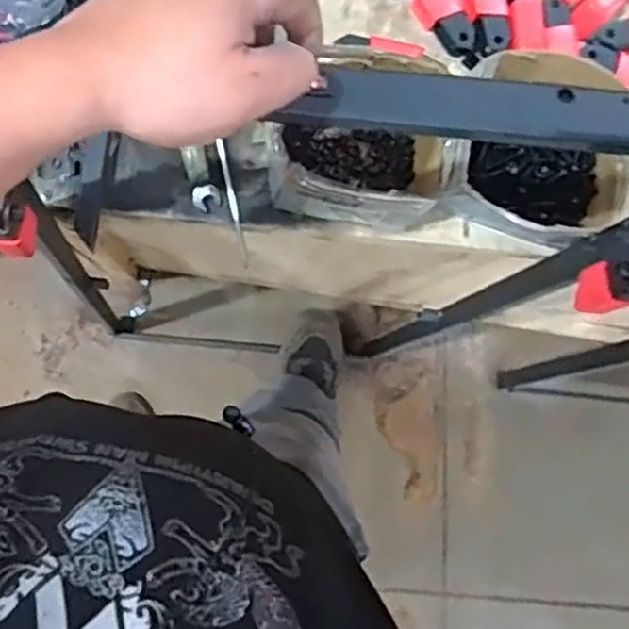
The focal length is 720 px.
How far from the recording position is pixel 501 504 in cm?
151.6

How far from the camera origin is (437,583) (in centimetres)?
151.5

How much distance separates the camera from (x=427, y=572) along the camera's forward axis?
1.511 m

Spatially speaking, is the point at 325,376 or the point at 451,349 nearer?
the point at 325,376

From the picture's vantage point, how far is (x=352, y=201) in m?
0.627

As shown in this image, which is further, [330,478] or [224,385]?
[224,385]

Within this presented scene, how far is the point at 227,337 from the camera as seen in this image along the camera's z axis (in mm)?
1435

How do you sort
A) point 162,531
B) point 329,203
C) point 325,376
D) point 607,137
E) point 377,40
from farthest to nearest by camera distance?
point 325,376
point 377,40
point 329,203
point 607,137
point 162,531

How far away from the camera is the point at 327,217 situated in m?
0.659

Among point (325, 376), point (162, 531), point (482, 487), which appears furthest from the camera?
point (482, 487)

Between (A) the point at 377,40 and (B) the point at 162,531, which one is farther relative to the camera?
(A) the point at 377,40

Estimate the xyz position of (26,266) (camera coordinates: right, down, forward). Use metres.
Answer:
(-0.582, -0.094, 1.393)

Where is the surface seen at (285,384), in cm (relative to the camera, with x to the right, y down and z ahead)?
(-5.7, 11.9, 132.5)

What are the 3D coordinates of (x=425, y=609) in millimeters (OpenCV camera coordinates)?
(195, 539, 1504)

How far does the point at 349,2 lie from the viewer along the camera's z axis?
28.19 inches

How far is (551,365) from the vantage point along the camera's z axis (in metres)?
1.460

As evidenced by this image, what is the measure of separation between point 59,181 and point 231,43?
0.417 metres

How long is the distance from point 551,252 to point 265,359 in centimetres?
78.4

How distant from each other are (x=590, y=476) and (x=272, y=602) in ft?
4.176

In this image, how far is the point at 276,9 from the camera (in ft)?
1.056

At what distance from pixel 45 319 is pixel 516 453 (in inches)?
37.12

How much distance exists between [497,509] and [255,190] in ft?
3.416

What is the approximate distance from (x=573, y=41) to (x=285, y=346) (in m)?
0.758
